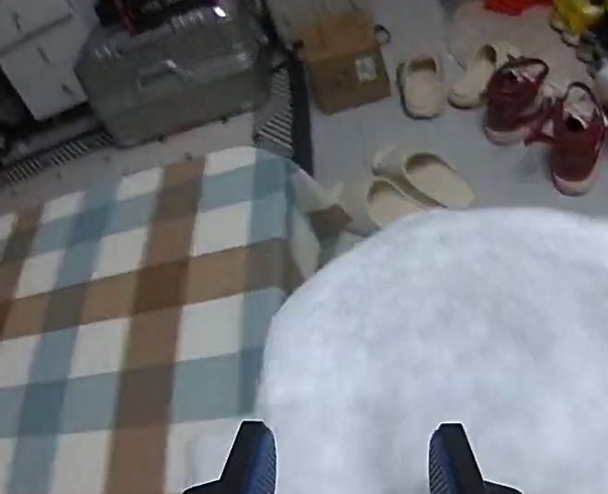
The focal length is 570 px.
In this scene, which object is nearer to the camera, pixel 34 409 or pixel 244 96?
pixel 34 409

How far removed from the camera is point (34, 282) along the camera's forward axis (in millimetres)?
606

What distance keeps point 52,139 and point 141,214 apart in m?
1.222

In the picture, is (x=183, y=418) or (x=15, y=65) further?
(x=15, y=65)

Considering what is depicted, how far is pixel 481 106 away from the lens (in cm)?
119.9

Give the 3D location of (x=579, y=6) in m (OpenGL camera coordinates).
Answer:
(0.682, 0.627, -1.229)

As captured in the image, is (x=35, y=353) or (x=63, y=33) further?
(x=63, y=33)

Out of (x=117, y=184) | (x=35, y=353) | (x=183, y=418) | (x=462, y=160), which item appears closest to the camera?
(x=183, y=418)

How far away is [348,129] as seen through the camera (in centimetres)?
127.1

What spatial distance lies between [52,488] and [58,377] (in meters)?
0.113

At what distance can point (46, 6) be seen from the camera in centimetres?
137.5

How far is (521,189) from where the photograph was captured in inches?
39.90

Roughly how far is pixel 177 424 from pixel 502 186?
2.648ft

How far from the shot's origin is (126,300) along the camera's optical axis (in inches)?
21.27

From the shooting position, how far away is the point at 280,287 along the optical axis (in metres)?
0.493

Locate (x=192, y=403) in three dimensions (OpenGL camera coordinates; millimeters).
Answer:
(-92, -126, -444)

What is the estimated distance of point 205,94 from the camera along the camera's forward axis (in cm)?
133.6

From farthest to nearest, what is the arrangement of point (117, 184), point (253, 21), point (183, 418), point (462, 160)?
point (253, 21) > point (462, 160) > point (117, 184) > point (183, 418)

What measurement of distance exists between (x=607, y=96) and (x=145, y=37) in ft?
3.318

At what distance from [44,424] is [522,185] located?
0.900m

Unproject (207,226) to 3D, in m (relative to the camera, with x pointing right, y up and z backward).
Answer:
(-0.099, 0.021, -0.572)

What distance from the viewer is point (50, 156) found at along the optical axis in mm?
1577

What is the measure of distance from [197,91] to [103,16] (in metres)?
0.341
